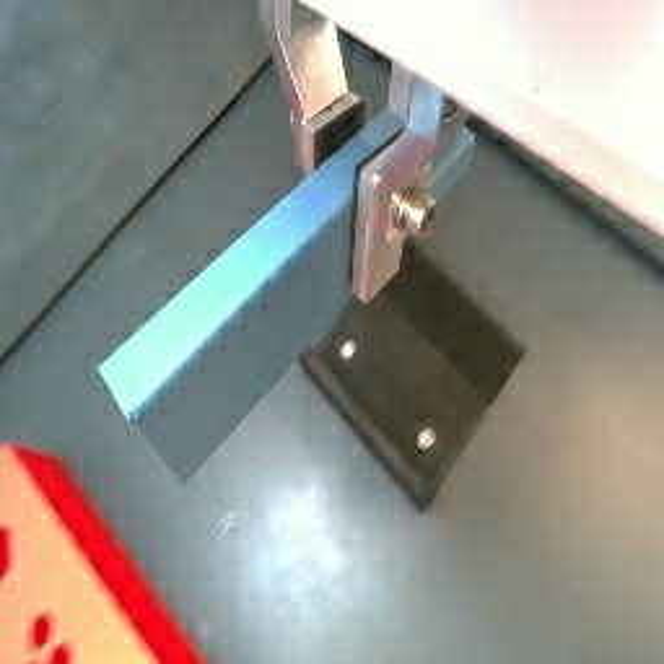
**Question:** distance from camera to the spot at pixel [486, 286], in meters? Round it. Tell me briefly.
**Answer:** The range from the camera to the spot at pixel [486, 286] is 0.32 metres.

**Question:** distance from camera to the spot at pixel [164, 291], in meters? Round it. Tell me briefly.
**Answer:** The range from the camera to the spot at pixel [164, 291] is 0.36 metres.

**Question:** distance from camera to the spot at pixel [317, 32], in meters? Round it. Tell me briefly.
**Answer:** The range from the camera to the spot at pixel [317, 32] is 0.13 metres.

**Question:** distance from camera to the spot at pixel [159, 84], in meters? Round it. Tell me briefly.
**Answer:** The range from the camera to the spot at pixel [159, 84] is 0.38 metres.

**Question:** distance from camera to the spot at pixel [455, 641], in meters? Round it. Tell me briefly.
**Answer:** The range from the camera to the spot at pixel [455, 641] is 0.26 metres.

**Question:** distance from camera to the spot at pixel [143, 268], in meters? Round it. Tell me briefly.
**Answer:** The range from the camera to the spot at pixel [143, 268] is 0.37 metres.

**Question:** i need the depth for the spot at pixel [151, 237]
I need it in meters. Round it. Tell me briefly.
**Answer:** The distance from the camera to the spot at pixel [151, 237] is 0.38 metres.

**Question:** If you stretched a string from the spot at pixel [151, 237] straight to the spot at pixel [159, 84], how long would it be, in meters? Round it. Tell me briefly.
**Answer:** Straight-line distance, the spot at pixel [151, 237] to the spot at pixel [159, 84]: 0.11 metres.

